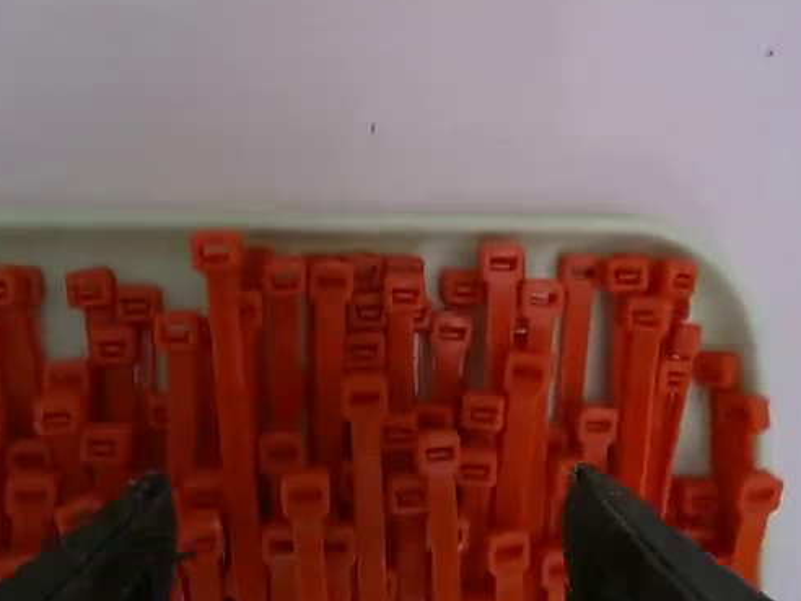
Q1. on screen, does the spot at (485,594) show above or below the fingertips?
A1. In the photo, the spot at (485,594) is below the fingertips.

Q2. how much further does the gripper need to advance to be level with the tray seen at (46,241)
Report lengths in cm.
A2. It's 5.5 cm.

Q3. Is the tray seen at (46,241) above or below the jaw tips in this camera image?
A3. In the camera image, the tray seen at (46,241) is above the jaw tips.

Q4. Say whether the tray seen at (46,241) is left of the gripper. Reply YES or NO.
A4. YES

